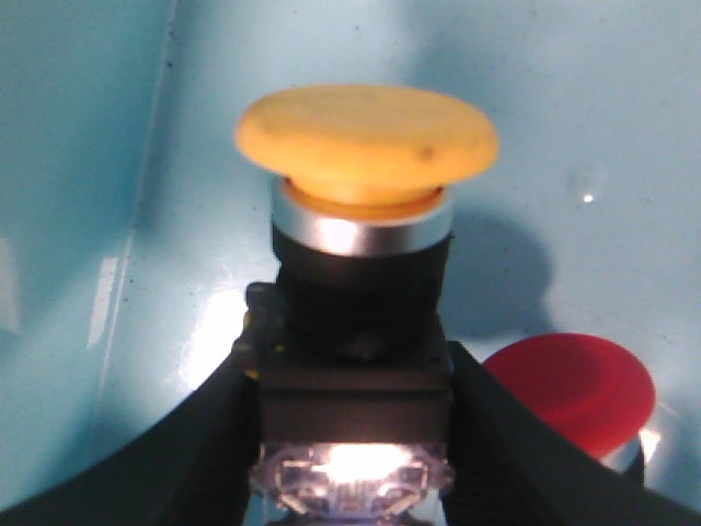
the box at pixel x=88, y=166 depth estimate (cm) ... 12.4
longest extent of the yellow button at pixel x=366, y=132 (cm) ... 3.7
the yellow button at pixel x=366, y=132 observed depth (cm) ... 7.3
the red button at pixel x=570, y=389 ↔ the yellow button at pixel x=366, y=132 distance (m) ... 0.077
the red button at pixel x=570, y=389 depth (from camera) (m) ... 0.116
